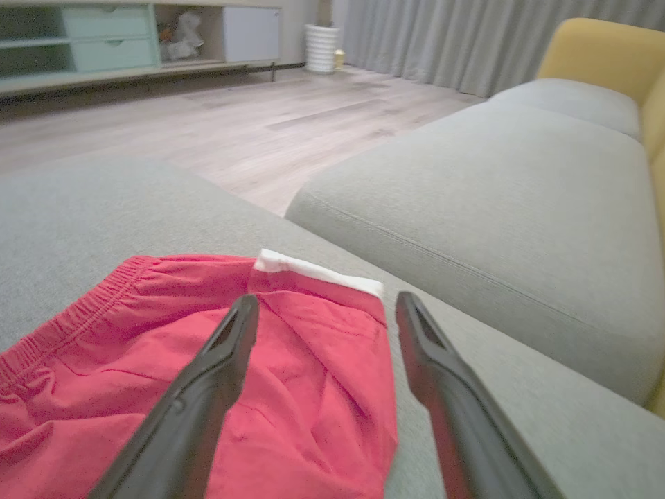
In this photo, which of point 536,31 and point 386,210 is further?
point 536,31

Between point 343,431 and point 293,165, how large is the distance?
140.3 centimetres

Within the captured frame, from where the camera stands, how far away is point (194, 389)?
2.74 inches

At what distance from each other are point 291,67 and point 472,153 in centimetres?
318.3

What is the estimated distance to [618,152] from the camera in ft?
2.908

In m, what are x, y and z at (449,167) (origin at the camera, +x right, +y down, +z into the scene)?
(0.204, -0.142, 0.612)

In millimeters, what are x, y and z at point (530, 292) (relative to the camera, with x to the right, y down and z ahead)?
(237, 52, 409)

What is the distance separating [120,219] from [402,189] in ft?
1.270

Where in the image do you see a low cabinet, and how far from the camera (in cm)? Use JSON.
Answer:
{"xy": [52, 41], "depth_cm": 158.2}

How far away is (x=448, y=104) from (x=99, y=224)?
9.820ft

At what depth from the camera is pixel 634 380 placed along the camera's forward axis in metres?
0.374

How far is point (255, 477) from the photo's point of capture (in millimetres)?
158

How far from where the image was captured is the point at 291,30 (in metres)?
3.102

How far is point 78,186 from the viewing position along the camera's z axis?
422mm

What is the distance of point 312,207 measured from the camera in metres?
0.548

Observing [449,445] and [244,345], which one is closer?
[449,445]

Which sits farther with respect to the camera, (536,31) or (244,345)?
(536,31)

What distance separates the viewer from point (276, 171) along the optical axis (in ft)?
4.650

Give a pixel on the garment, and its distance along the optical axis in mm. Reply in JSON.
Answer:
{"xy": [124, 393], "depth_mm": 176}
